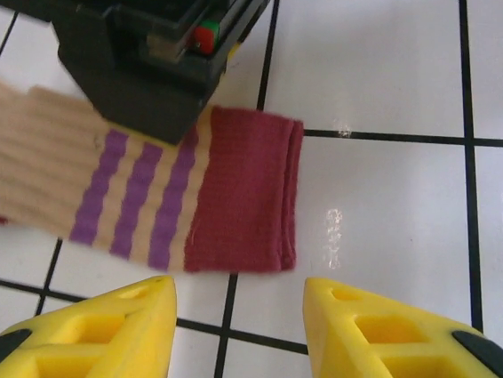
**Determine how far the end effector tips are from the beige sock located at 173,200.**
I'd put it at 9.6 cm.

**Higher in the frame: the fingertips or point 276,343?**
The fingertips are higher in the frame.

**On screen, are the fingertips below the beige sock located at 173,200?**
Yes.

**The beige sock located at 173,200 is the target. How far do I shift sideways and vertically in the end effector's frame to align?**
It's 3.3 cm to the left and 2.5 cm down.

